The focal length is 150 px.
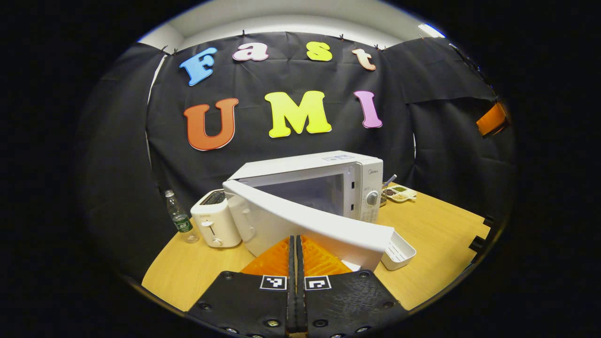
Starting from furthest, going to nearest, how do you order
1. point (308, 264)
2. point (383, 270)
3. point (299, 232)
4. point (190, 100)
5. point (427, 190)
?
point (427, 190), point (190, 100), point (383, 270), point (299, 232), point (308, 264)

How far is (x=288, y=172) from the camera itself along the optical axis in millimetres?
333

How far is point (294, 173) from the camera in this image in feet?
1.10

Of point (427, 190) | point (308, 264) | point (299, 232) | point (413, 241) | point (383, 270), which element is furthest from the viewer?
point (427, 190)

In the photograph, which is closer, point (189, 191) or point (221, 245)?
point (221, 245)

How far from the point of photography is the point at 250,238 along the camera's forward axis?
0.884 ft

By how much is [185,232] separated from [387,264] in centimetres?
56.4

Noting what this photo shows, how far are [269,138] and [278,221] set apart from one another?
629mm

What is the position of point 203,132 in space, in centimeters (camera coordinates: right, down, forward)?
(-47.9, -21.8, 61.6)

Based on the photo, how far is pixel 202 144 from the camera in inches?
24.55

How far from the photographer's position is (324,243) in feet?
0.40

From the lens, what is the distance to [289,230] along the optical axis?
15.4 centimetres

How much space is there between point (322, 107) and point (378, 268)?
0.85 metres

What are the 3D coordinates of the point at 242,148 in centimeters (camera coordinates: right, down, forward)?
(-28.0, -12.9, 69.4)

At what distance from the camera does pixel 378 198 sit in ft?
1.19

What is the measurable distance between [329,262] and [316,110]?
32.16 inches

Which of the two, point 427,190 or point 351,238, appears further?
point 427,190

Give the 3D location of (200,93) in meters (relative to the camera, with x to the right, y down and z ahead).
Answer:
(-0.529, -0.474, 0.574)

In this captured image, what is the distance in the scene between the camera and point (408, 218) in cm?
40.0

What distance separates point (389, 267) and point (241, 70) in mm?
1099

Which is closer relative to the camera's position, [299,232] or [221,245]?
[299,232]

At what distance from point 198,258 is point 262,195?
0.35 meters

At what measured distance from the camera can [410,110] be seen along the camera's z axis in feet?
2.61
